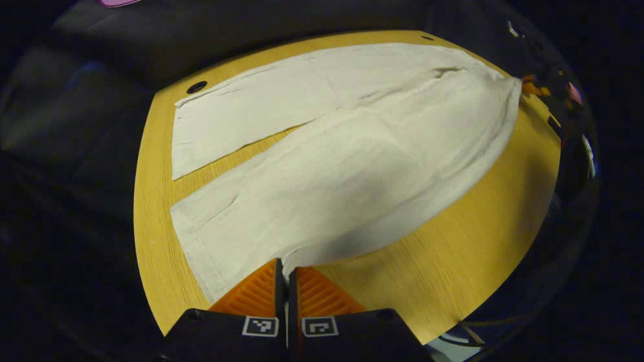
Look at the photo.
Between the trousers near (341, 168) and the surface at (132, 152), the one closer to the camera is the trousers near (341, 168).
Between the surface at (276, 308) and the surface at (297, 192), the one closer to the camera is the surface at (276, 308).
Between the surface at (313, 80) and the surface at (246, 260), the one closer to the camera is the surface at (246, 260).
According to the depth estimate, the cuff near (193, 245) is 15.1 centimeters from the camera.
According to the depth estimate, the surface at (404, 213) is 16.2 centimeters from the camera.
